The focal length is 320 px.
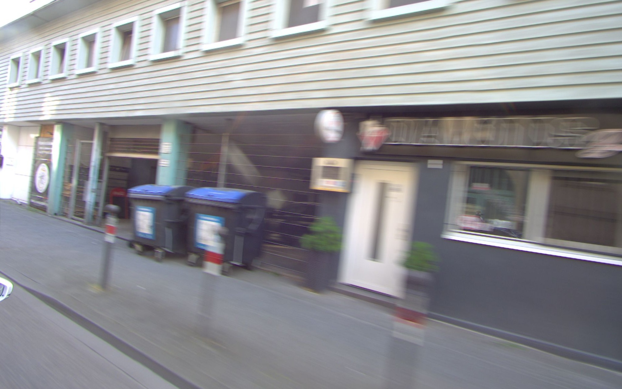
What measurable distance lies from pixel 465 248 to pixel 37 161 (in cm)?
1447

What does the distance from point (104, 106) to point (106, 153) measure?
3643 millimetres

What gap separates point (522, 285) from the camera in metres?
4.07

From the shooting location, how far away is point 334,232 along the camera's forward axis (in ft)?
17.4

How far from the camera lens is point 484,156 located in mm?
4318

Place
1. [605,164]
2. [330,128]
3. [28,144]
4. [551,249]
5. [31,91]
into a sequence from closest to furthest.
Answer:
1. [605,164]
2. [551,249]
3. [330,128]
4. [31,91]
5. [28,144]

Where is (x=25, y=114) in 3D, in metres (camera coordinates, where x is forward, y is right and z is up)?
(11.58, -10.39, 3.09)

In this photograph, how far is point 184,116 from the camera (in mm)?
7040

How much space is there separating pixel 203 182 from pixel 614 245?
56.8ft

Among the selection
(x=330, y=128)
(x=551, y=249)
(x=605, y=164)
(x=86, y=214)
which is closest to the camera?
(x=605, y=164)

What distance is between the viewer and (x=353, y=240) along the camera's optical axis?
5.51m

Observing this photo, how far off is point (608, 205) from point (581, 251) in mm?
599

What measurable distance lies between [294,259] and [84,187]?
715 centimetres

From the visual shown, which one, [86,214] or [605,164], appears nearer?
[605,164]

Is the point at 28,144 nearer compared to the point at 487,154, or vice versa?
the point at 487,154

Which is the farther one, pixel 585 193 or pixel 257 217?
pixel 257 217

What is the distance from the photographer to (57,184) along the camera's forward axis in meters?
10.7

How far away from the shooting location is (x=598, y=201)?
3.84 m

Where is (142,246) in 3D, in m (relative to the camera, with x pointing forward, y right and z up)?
(6.33, -3.36, -0.82)

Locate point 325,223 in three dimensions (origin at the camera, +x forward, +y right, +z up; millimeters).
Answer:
(5296, 220, -320)

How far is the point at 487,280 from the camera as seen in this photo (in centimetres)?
426

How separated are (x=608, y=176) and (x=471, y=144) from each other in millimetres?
1562

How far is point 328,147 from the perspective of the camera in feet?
16.7
